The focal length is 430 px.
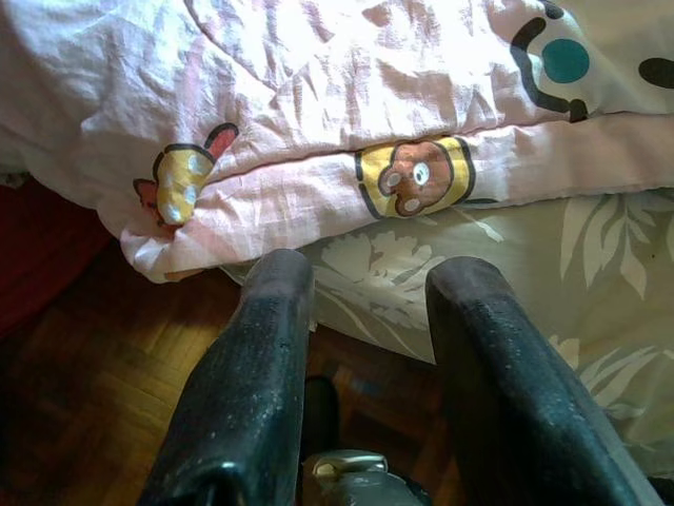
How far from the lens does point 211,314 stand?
0.695 metres

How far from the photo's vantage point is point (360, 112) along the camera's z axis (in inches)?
10.43

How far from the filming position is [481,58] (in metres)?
0.248

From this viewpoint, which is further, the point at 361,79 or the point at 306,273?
the point at 361,79

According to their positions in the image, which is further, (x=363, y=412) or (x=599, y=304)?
(x=363, y=412)

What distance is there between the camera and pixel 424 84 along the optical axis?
26.2cm

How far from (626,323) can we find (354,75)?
245mm

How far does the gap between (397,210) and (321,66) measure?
101 mm

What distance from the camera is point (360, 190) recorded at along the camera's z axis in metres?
0.270

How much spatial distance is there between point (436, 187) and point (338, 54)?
103 millimetres

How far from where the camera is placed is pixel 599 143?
0.854 ft

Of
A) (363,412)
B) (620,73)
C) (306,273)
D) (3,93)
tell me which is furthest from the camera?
(363,412)

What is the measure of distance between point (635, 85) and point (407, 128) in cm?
13.2

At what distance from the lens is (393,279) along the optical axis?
302 millimetres

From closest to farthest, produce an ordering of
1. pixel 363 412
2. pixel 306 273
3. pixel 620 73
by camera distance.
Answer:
pixel 306 273 < pixel 620 73 < pixel 363 412

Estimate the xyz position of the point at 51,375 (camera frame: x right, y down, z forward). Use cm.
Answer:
(-45.8, 20.6, 66.6)

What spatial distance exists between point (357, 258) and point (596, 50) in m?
0.189

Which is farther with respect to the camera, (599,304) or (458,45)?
(599,304)

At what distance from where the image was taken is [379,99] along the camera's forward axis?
0.874 ft

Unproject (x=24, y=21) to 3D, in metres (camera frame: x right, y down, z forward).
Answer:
(-0.204, -0.143, 0.275)

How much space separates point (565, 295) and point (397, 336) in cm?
12.1

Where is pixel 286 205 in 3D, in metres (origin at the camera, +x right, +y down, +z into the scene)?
(-0.035, -0.026, 0.270)

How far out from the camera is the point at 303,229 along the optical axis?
279mm
